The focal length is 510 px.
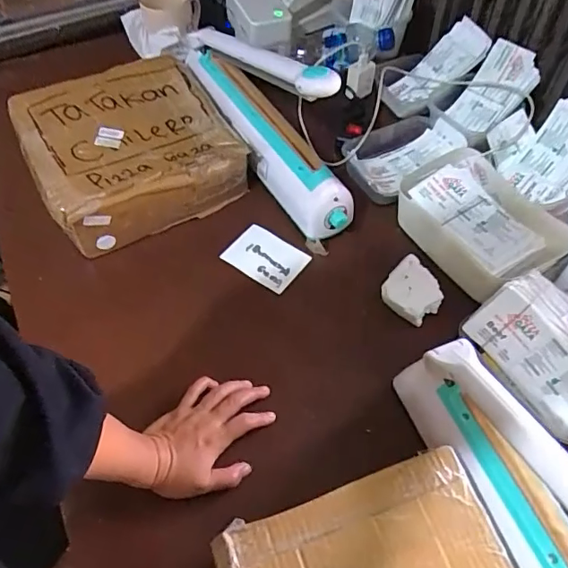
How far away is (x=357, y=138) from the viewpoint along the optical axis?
2.482 ft

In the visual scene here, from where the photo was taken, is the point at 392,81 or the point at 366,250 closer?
the point at 366,250

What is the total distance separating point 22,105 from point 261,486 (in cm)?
59.0

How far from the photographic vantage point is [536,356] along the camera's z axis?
53.7 centimetres

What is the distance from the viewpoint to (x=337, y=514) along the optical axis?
1.411 ft

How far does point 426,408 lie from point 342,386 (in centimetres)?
10.4

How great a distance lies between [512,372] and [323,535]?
0.28 meters

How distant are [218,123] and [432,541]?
1.931 feet

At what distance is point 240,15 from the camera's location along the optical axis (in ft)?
2.87

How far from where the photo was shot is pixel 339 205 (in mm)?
657

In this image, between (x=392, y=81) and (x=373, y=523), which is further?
(x=392, y=81)

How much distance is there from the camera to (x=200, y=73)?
78.0 centimetres

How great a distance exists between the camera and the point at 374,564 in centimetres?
40.8

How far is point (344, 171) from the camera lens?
0.73m

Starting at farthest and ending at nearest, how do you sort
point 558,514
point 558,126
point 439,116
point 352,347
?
point 439,116 > point 558,126 > point 352,347 > point 558,514

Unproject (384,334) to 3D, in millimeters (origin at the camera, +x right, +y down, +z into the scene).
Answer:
(123, 62, 611)

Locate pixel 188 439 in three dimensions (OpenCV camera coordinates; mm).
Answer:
(-97, 159, 516)

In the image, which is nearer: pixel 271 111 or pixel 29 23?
pixel 271 111

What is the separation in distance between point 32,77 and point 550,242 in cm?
86.2

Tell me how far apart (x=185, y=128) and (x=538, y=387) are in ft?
1.85

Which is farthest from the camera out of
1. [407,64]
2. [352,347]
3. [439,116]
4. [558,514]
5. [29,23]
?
[29,23]

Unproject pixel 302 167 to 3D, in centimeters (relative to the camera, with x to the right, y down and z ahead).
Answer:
(2.5, -15.5, 67.6)

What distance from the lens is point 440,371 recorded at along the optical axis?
0.49 meters
